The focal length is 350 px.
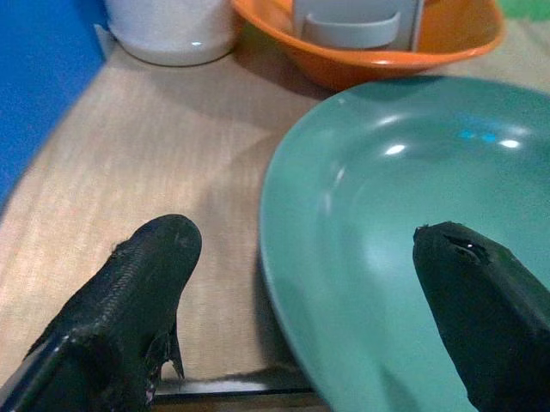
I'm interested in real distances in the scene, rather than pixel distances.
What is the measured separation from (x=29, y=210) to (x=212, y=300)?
0.113 meters

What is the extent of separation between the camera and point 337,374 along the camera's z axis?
0.116 metres

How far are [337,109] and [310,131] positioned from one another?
2.4 centimetres

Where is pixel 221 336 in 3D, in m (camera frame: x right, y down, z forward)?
(-0.023, 0.052, 0.141)

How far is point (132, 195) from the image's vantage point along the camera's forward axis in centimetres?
19.2

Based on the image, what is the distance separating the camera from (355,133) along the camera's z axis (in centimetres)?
19.9

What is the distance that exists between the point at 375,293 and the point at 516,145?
0.138 metres

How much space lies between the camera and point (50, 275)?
0.522 feet

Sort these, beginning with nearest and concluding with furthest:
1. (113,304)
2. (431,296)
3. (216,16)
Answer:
(113,304), (431,296), (216,16)

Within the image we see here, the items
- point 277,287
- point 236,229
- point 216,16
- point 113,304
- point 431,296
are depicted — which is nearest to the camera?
point 113,304

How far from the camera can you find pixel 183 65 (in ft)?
0.898

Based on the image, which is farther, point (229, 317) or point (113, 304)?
point (229, 317)

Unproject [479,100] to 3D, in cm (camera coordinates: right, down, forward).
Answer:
(12.3, -6.4, 21.6)

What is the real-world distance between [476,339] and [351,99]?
0.157 m

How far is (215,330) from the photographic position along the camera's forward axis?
0.468ft

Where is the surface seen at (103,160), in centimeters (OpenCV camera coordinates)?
(-10.4, -2.7, 20.8)

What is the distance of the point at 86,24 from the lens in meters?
0.244

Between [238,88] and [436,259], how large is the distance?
21.0 cm

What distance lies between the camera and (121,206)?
187 millimetres

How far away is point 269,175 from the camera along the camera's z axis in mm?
163

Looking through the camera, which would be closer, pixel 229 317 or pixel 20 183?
pixel 229 317

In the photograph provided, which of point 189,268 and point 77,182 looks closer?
point 189,268

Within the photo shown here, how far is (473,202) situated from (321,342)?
0.125 meters
